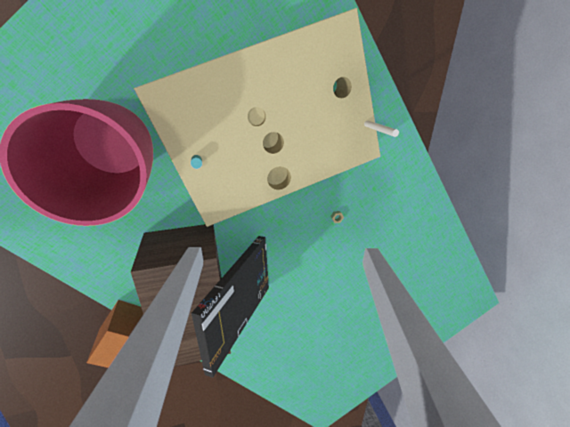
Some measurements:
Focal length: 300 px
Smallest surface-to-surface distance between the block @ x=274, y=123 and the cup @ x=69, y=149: 7 millimeters
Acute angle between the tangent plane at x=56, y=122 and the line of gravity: 6°
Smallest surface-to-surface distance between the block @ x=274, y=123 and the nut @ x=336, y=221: 61 millimeters
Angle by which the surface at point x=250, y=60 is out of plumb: 90°
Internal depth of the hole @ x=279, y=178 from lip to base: 15 millimeters
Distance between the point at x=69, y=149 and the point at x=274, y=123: 177 millimeters
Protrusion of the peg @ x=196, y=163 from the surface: 11 millimeters
